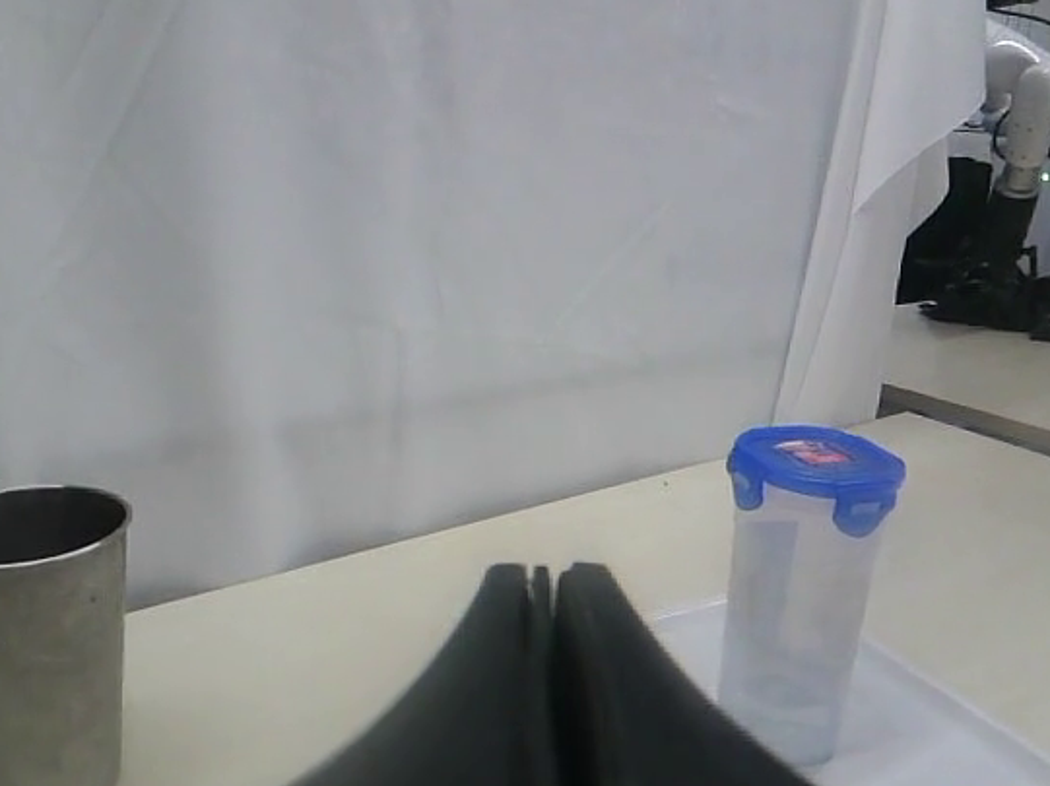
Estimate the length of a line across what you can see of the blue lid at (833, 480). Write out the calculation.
Physical size ≈ 8.2 cm
Endpoints: (731, 455), (895, 495)
Size in the image = √((895 − 731)² + (495 − 455)²) = 169 px
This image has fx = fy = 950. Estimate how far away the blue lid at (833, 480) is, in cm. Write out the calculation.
Distance = focal length × physical size / size in the image = 950 × 8.2 / 169 = 46.1 cm
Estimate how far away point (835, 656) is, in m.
0.507
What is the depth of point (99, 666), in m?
0.447
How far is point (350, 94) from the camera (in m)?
0.650
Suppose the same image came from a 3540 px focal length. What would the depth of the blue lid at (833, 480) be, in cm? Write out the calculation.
Distance = focal length × physical size / size in the image = 3540 × 8.2 / 169 = 171.8 cm
